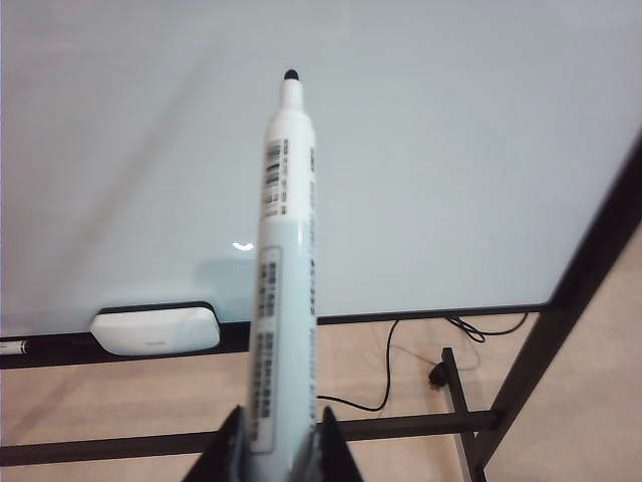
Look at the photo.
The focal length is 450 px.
In camera coordinates, pixel <292, 128> has a depth of 12 centimeters.
Looking at pixel <213, 421> and pixel <125, 48>, what sits nearer the lens is pixel <125, 48>.
Between pixel <332, 370> and pixel <398, 148>, the one that lies farther from the camera is pixel <332, 370>.
Pixel <400, 103> appears at a camera distance of 34 centimeters.
From the lens, pixel <422, 341> is about 129 centimeters away.
